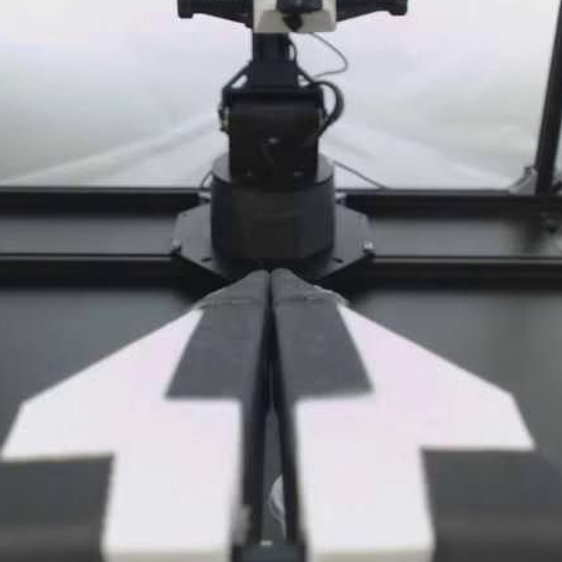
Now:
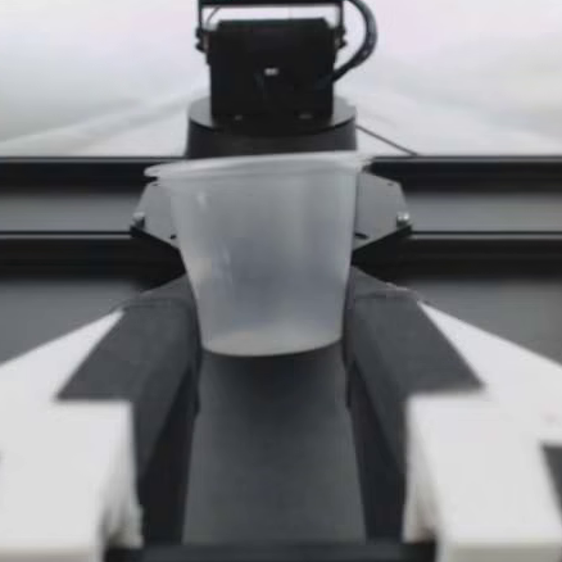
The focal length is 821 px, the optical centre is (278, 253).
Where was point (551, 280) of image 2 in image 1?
[470, 293]
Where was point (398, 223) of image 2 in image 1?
[364, 251]
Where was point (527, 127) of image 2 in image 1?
[471, 160]
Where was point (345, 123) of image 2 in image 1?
[327, 181]
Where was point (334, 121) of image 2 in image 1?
[318, 178]
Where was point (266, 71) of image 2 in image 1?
[269, 140]
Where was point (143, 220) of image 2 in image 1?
[180, 246]
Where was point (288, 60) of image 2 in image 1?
[285, 133]
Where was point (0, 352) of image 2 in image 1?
[93, 344]
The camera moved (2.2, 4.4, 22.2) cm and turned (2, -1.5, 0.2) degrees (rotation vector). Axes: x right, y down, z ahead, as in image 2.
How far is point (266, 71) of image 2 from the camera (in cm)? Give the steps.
In image 1: (269, 140)
Lens distortion: small
Corrected for the turn = (269, 140) rotated by (-2, 1.5, -0.2) degrees = (290, 169)
Parallax in y = 169 − 71 = 98 px
Pixels from centre = 169 − 253 = -84 px
Depth = (focal length × move down − pixels from centre × move ahead) / parallax = (821 × 4.4 − (-84) × 22.2) / 98 = (3612.4 − (-1864.8)) / 98 = 5477.2 / 98 = 55.9 cm
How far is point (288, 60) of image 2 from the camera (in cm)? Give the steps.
In image 1: (285, 133)
Lens distortion: small
Corrected for the turn = (285, 133) rotated by (-2, 1.5, -0.2) degrees = (306, 162)
Parallax in y = 162 − 60 = 102 px
Pixels from centre = 162 − 253 = -91 px
Depth = (focal length × move down − pixels from centre × move ahead) / parallax = (821 × 4.4 − (-91) × 22.2) / 102 = (3612.4 − (-2020.2)) / 102 = 5632.6 / 102 = 55.2 cm
